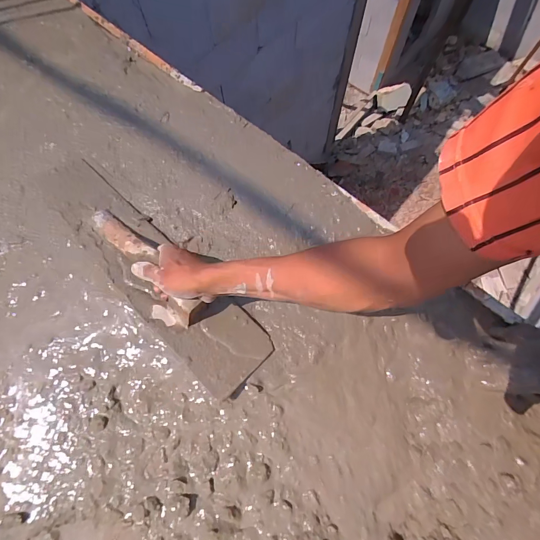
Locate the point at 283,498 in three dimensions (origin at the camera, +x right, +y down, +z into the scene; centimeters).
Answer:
(1.9, 31.4, 47.5)

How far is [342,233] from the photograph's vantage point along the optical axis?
1.895 ft

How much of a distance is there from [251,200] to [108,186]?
251mm

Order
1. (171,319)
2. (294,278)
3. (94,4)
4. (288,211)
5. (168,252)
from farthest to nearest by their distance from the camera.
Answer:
(94,4), (288,211), (171,319), (168,252), (294,278)

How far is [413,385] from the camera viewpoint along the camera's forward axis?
52.4 centimetres

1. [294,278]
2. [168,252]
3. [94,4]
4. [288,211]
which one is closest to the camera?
[294,278]

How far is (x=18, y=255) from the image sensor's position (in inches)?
22.53

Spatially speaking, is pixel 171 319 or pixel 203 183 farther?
pixel 203 183

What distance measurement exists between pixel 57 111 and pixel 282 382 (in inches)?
24.83

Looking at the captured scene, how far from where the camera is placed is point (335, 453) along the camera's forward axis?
1.604 ft

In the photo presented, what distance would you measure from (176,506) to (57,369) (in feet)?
0.86

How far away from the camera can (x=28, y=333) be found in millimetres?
534

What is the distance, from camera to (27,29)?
728mm

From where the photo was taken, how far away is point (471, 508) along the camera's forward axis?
0.47 m

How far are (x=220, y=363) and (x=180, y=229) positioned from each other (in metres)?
0.24

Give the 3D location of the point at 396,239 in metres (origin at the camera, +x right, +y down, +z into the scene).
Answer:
(0.129, -0.031, 0.351)

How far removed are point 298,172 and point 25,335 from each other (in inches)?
20.15

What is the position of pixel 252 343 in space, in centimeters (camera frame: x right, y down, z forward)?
(-2.7, 10.9, 51.9)

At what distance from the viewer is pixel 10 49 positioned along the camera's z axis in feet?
2.32

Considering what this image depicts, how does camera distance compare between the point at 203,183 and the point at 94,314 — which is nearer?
the point at 94,314

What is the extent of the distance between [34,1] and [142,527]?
1035mm

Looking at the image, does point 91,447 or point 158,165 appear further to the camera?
point 158,165

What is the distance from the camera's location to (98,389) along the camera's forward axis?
1.676 feet
